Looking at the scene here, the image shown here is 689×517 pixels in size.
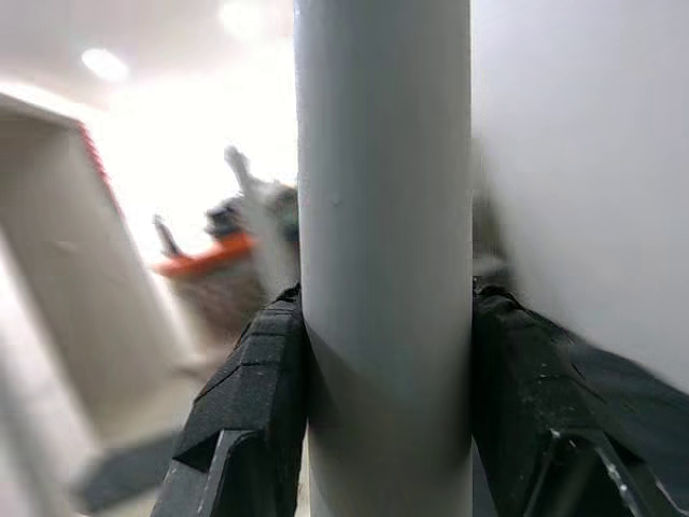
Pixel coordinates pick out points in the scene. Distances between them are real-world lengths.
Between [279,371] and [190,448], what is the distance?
0.016m

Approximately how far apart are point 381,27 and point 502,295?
0.056 m

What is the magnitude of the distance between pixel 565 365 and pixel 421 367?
2.2cm

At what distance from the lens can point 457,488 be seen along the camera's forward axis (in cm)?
8.2

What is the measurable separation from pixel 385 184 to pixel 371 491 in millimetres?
53

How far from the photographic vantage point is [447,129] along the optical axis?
0.234 ft

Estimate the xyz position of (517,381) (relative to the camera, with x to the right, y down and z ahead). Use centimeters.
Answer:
(2.6, 1.9, 6.5)

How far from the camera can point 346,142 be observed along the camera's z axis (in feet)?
0.225

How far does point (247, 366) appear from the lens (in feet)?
0.221

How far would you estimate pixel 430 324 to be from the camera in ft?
0.239

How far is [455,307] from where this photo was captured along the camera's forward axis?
7.5cm

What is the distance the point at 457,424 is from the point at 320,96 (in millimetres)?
62

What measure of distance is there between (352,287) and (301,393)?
2.2 cm

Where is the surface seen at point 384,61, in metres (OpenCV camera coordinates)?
(0.006, -0.029, 0.066)

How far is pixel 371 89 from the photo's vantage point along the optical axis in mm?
67

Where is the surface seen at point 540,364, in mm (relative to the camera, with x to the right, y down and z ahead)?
(30, 17, 66)

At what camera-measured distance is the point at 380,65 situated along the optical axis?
0.218ft

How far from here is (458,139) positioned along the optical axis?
0.073 metres
